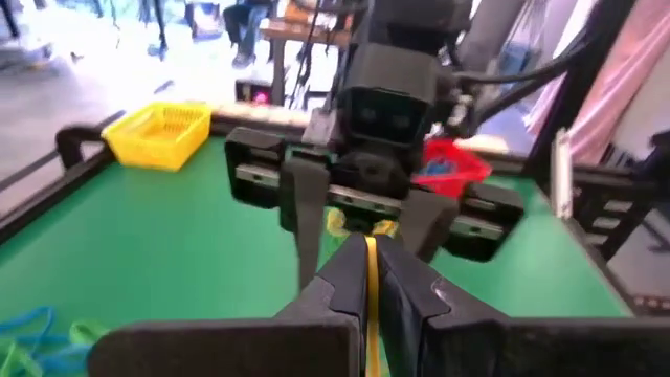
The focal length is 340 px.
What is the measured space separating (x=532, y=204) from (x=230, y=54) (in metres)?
4.009

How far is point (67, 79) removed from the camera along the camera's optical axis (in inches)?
118.59

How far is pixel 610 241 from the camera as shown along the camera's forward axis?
0.681 m

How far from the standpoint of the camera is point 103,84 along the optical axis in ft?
9.837

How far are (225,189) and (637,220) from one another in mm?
760

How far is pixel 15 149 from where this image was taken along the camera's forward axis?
2.005 metres

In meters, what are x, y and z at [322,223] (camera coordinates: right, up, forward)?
(-0.008, -0.017, 0.185)

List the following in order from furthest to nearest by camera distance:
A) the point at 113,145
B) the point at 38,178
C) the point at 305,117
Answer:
the point at 38,178 > the point at 305,117 > the point at 113,145

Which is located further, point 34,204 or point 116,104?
point 116,104

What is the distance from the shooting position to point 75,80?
9.869 ft

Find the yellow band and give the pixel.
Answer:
(372,274)

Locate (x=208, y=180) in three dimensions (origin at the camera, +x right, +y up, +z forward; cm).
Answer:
(-19.8, 1.7, 51.8)

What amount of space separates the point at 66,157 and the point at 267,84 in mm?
1637

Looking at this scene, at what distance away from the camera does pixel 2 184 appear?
169.8cm

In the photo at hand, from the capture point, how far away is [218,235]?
0.422 metres

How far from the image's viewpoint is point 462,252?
225 millimetres

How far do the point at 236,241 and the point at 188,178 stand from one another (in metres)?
0.163
